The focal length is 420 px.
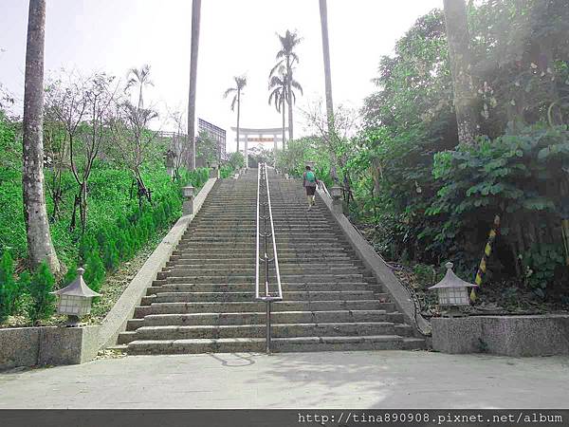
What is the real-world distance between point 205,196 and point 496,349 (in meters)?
11.0

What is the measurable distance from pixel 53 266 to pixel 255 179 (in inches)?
519

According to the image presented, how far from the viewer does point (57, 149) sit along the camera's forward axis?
42.8 feet

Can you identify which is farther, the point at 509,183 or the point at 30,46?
the point at 30,46

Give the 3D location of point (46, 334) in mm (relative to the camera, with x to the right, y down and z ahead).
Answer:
(-3001, 1527, 5359)

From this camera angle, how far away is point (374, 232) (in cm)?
1141

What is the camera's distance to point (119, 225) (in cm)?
970

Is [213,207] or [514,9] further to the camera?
[213,207]

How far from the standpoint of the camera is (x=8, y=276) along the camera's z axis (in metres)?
5.68

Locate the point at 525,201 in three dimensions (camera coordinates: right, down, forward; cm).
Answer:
(322, -16, 566)

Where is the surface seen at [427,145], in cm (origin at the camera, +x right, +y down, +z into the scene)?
(287, -136, 852)

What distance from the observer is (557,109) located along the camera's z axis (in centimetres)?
724

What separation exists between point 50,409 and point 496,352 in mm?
5122

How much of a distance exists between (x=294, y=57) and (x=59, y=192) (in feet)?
81.3

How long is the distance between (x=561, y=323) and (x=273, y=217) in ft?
26.6

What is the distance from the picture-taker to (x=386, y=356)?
18.3ft

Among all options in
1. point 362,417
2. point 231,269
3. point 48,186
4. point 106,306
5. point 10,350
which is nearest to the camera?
point 362,417

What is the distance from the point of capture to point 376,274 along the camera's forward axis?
27.2 feet

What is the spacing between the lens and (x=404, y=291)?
741 centimetres

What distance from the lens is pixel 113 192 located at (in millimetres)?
14609

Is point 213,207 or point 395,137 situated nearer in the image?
point 395,137

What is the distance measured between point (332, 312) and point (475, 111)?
4.57m

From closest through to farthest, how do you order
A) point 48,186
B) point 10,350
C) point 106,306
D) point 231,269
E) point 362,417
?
1. point 362,417
2. point 10,350
3. point 106,306
4. point 231,269
5. point 48,186
